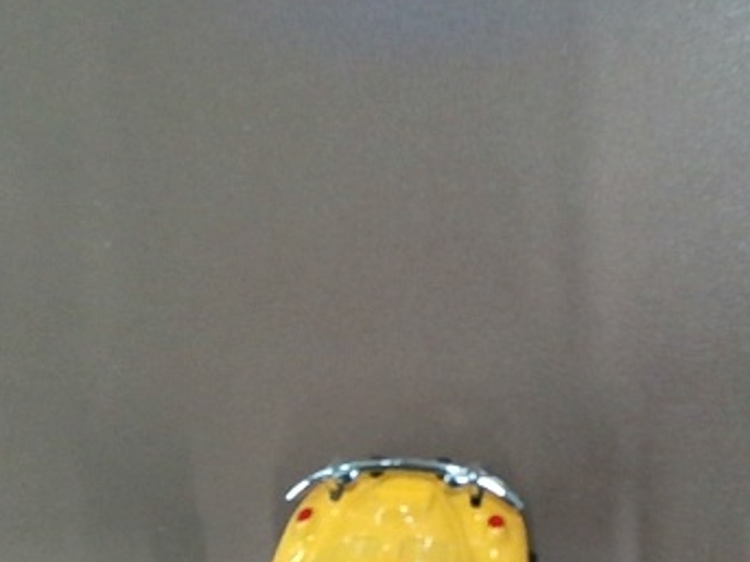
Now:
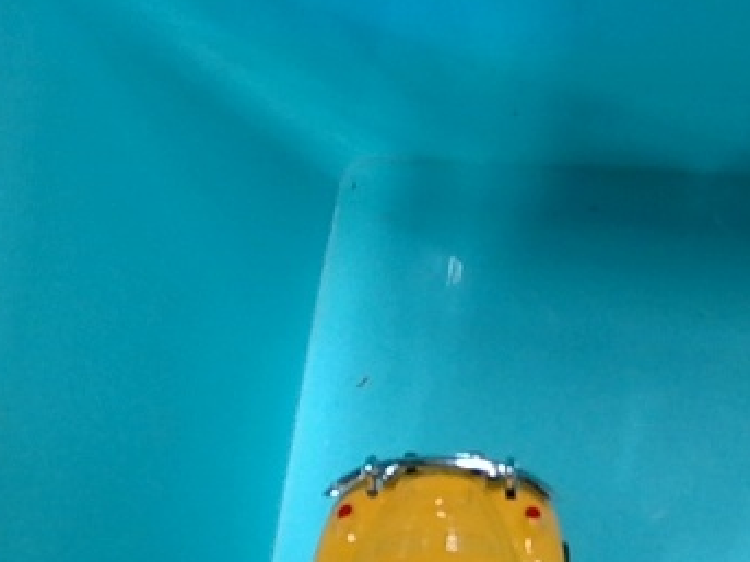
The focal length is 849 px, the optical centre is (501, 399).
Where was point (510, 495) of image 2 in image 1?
moved
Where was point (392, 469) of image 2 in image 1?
moved
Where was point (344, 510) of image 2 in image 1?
moved
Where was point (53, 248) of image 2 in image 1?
out of view
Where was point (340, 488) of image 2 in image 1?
moved
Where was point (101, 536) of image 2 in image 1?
out of view
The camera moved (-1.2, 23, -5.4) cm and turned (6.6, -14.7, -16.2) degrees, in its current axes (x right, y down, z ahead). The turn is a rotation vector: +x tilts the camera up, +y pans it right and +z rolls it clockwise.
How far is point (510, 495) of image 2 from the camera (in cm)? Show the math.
Match in image 1: it moved, so can't triangulate
Depth by eye ≈ 15.4 cm
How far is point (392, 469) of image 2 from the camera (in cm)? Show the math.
Match in image 1: it moved, so can't triangulate
Depth by eye ≈ 15.6 cm
